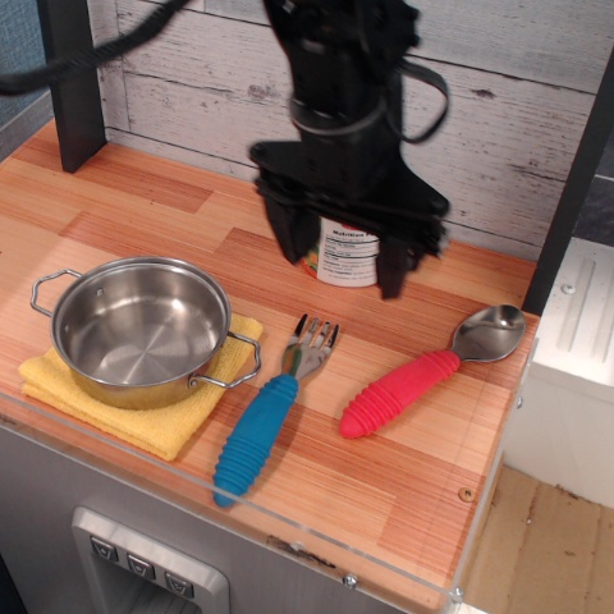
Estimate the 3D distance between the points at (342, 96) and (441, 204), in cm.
7.0
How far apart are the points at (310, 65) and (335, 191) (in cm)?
6.7
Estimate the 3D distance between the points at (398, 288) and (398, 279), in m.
0.009
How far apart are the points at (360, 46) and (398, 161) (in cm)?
7.7
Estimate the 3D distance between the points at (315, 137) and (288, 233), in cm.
7.2
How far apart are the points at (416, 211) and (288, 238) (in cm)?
8.0
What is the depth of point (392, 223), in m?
0.363
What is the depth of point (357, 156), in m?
0.333
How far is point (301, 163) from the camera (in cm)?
37.2
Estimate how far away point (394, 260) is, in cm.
36.3
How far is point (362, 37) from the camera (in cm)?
28.3
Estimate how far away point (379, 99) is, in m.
0.321
